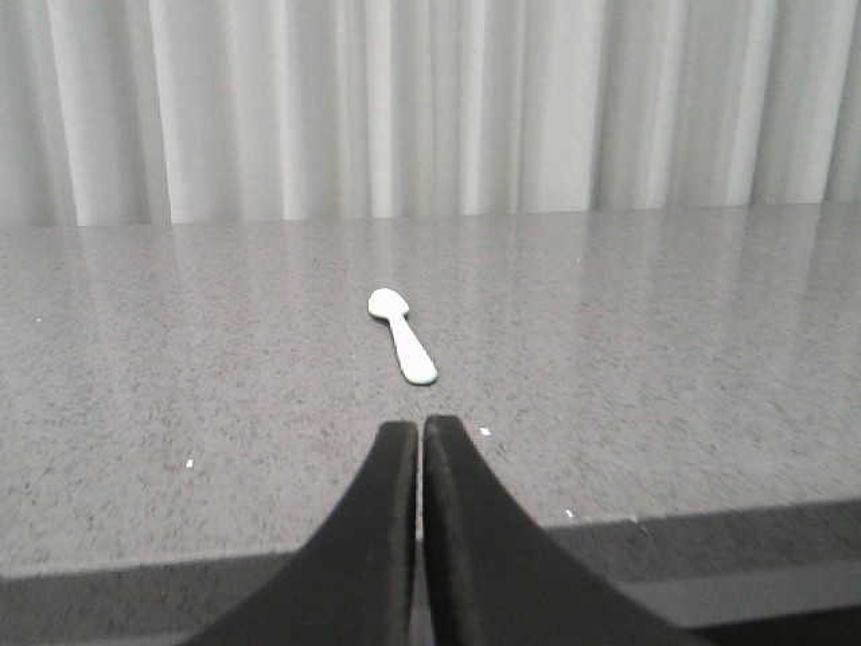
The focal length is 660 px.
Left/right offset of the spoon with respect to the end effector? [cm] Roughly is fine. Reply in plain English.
Taken left-right from the claw, the spoon is located 2 cm left.

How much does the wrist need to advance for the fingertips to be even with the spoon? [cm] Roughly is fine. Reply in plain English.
To be level with the spoon, the gripper must still advance 40 cm.

